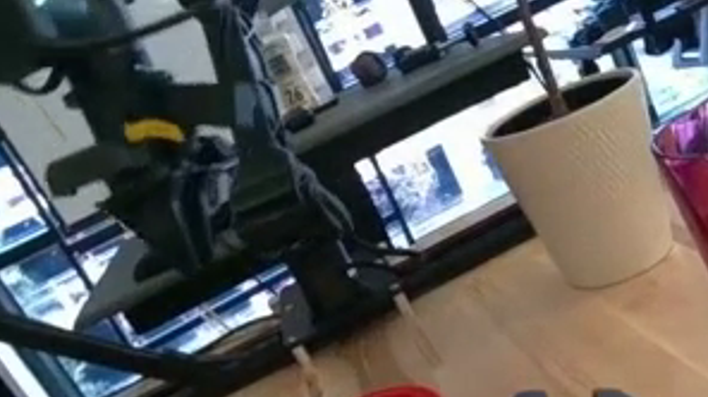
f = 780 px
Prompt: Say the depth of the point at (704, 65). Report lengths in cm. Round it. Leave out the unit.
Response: 328

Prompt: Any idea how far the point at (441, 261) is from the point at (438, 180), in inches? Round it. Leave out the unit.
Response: 90

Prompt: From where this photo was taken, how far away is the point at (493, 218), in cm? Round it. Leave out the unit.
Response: 82

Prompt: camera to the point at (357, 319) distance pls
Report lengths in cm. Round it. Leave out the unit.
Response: 76

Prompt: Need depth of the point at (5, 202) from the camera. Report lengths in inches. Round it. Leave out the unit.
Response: 146

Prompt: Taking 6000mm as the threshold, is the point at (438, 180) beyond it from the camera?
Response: No

